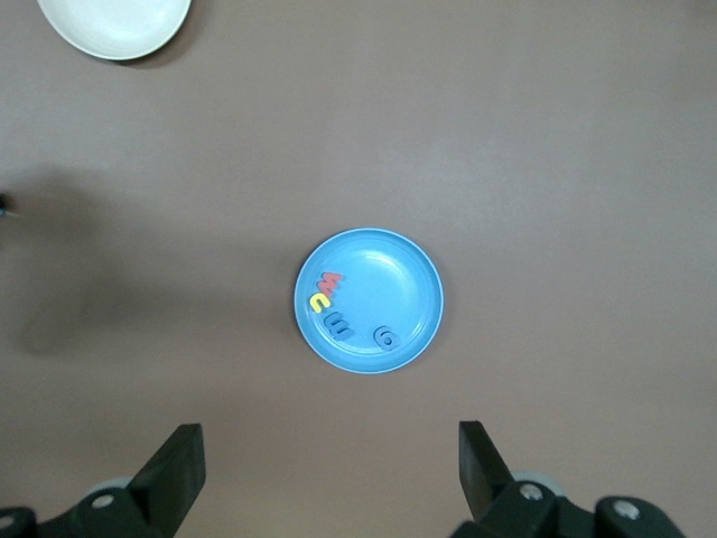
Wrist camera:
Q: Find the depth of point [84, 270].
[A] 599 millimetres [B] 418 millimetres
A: [A] 599 millimetres
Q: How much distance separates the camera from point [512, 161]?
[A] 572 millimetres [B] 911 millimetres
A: [A] 572 millimetres
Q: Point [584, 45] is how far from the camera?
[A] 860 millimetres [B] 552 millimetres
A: [B] 552 millimetres
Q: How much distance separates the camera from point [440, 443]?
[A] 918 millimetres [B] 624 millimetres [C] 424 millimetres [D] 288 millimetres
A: [B] 624 millimetres
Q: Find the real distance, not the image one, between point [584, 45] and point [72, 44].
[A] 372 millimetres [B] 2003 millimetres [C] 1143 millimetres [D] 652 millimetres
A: [D] 652 millimetres
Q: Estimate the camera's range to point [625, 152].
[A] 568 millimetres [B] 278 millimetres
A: [A] 568 millimetres
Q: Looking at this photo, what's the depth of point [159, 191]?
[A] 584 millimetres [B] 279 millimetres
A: [A] 584 millimetres
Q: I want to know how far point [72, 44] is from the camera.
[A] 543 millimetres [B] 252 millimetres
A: [A] 543 millimetres
